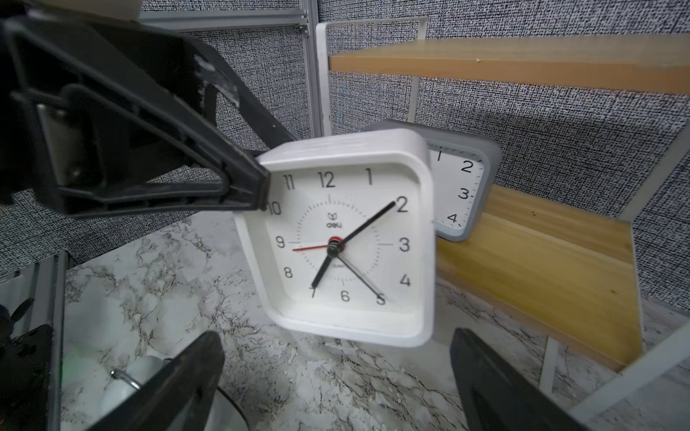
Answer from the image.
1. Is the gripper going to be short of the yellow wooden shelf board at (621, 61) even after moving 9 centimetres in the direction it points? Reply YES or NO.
NO
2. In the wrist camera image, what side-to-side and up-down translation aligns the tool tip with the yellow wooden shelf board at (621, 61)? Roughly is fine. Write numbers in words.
right: thirteen centimetres, up: nine centimetres
